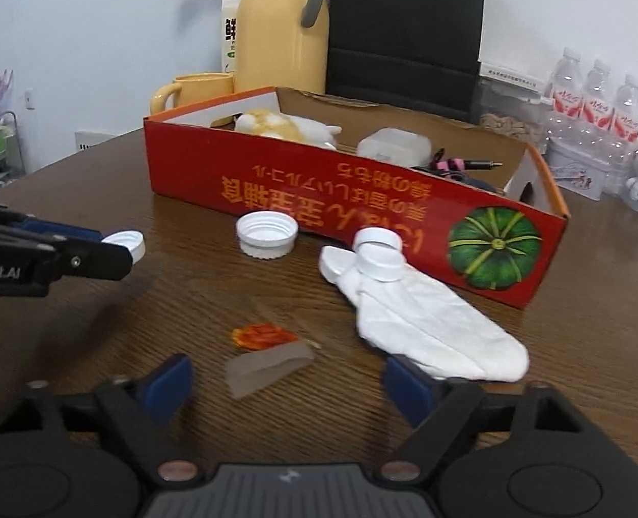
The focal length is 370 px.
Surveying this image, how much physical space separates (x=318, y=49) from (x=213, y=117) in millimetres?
222

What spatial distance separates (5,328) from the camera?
165 millimetres

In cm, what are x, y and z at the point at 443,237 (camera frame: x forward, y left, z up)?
(22.6, -7.7, 1.4)

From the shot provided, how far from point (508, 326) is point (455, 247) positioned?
61 millimetres

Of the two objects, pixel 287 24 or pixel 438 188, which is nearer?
pixel 438 188

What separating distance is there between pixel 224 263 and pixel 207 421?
0.383 ft

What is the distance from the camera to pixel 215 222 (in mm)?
283

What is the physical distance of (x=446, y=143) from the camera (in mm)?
403

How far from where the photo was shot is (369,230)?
227mm

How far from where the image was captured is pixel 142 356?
6.65 inches

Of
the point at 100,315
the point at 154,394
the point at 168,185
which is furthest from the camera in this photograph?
the point at 168,185

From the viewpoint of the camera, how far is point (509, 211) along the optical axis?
0.651 feet

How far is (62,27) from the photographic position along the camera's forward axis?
892 millimetres

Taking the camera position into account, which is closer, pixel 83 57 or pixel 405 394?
pixel 405 394

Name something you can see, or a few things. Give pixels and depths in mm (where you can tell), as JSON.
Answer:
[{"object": "larger white lid", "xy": [267, 234], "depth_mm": 245}, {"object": "white sock", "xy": [421, 320], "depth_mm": 193}, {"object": "orange wrapper", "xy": [261, 336], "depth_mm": 175}, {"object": "cap", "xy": [130, 243]}, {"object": "red cardboard box", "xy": [341, 188], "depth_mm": 239}]

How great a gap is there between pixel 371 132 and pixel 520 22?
0.40 meters

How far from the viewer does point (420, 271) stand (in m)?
0.23

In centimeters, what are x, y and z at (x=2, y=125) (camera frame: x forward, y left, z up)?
(113.1, 134.7, 60.1)
